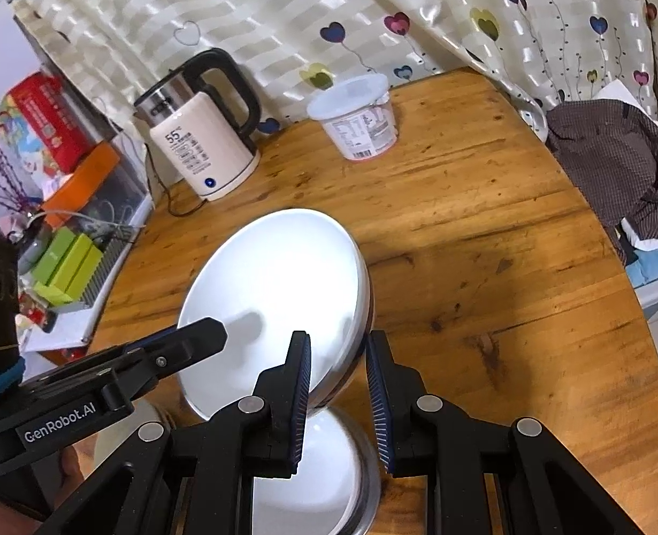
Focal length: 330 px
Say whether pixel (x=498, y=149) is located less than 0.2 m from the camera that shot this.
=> No
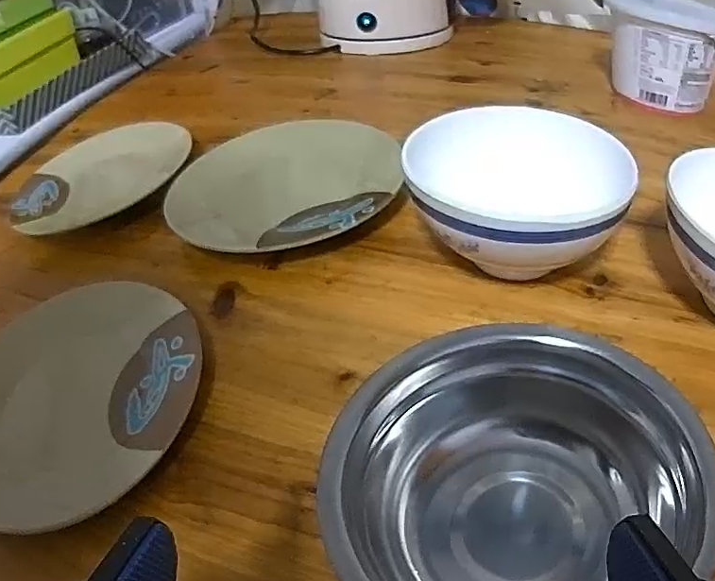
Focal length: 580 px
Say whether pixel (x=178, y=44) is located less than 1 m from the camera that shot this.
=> Yes
